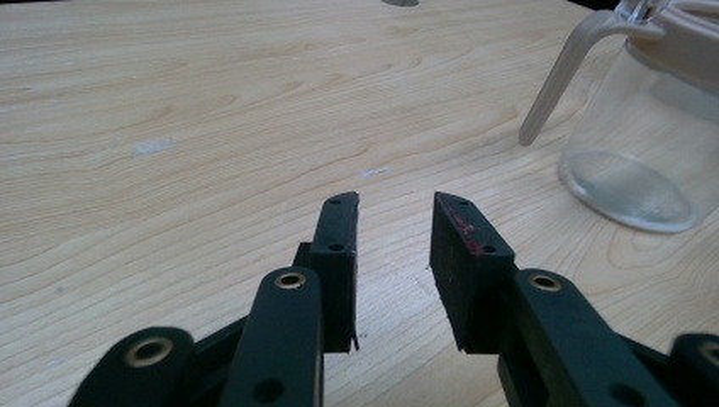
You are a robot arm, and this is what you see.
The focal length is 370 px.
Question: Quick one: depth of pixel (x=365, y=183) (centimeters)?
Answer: The camera is 20.2 cm from pixel (x=365, y=183).

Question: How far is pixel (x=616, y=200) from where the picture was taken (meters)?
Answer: Around 0.190 m.

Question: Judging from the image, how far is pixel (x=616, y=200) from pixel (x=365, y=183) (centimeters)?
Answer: Best guess: 13.1 cm.

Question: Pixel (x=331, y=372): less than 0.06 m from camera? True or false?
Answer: False

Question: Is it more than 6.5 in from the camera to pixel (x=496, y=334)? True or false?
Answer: False

